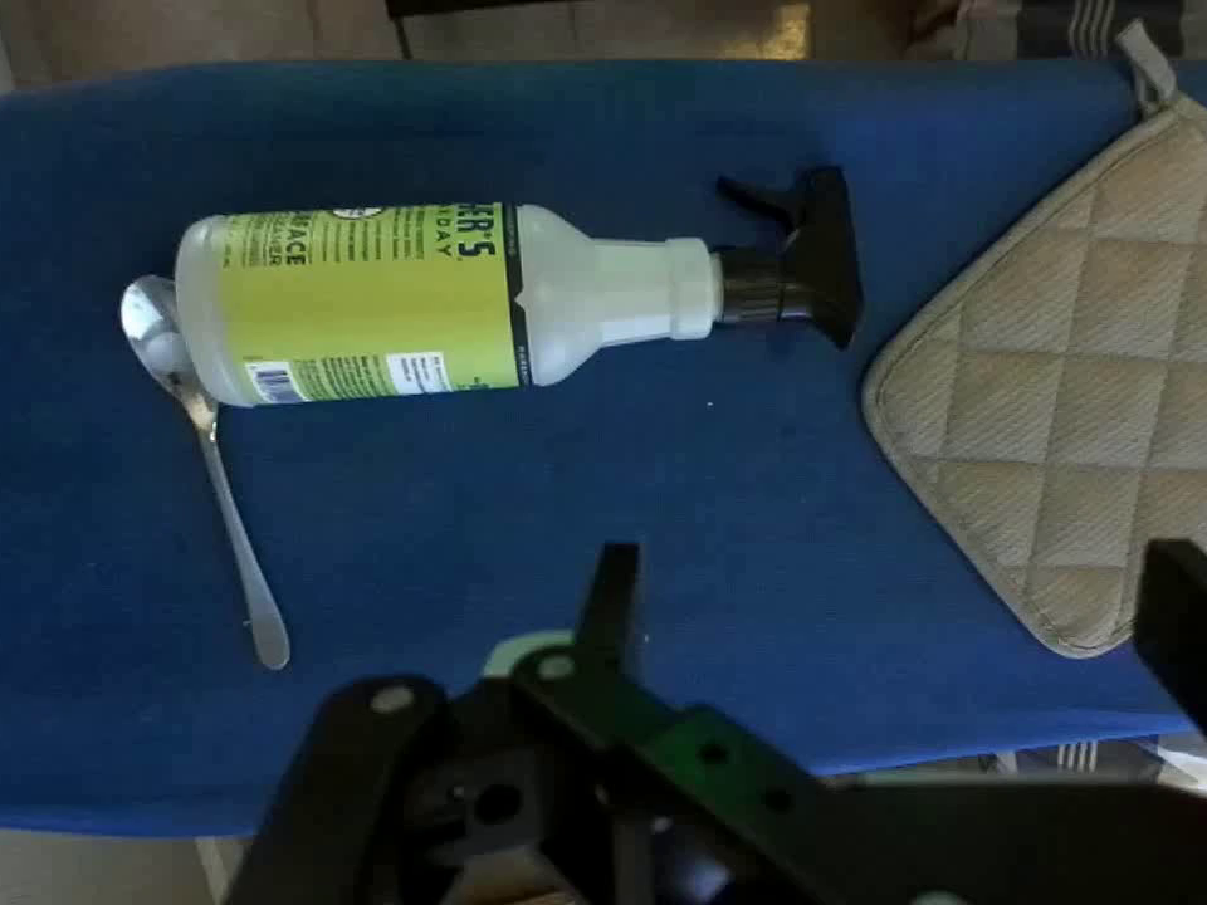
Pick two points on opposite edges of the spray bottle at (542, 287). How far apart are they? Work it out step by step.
Actual size ≈ 24.9 cm
Opposite edges: (177, 316), (857, 263)
Size in the image = sqrt((857 - 177)^2 + (316 - 263)^2) = 682 px
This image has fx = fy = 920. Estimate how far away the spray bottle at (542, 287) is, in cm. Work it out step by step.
Distance = focal length * actual size / size in the image = 920 * 24.9 / 682 = 33.6 cm
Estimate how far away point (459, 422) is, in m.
0.398
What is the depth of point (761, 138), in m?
0.381
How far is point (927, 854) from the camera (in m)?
0.076
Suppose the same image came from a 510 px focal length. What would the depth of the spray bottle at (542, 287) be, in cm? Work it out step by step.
Distance = focal length * actual size / size in the image = 510 * 24.9 / 682 = 18.6 cm
